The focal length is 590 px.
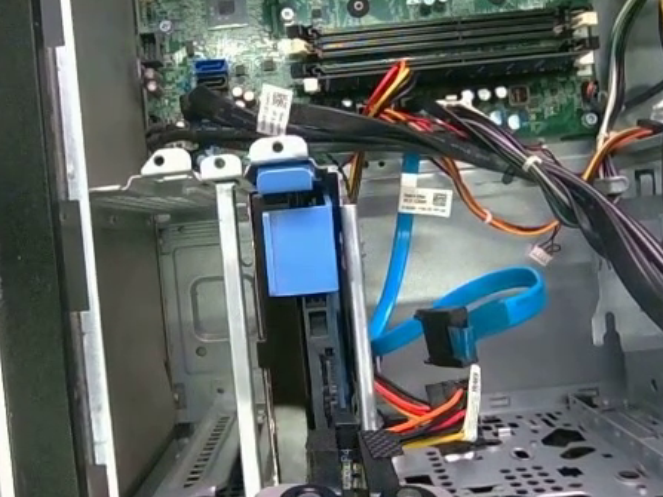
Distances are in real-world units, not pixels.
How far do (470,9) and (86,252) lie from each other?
247 millimetres

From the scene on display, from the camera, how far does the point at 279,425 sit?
0.183 m

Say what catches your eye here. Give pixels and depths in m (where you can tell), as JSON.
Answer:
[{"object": "blue flat wire", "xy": [493, 307]}, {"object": "disk", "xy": [292, 248], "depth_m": 0.177}]

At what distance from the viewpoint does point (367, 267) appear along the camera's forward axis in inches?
13.11

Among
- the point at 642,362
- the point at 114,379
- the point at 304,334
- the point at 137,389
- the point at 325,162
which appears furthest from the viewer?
the point at 642,362

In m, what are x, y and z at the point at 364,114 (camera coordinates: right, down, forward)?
(0.014, -0.056, 0.246)

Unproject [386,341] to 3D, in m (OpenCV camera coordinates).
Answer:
(0.022, 0.038, 0.242)

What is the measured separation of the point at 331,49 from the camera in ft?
1.008

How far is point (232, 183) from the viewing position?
17.9 centimetres

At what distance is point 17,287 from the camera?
0.521 ft

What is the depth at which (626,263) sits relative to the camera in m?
0.220

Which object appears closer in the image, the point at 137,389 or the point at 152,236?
the point at 137,389

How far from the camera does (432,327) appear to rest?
0.216 meters

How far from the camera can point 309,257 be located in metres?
0.178

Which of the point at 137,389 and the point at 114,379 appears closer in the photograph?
the point at 114,379

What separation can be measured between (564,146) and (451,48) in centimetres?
8.2

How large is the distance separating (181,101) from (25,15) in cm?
12.2
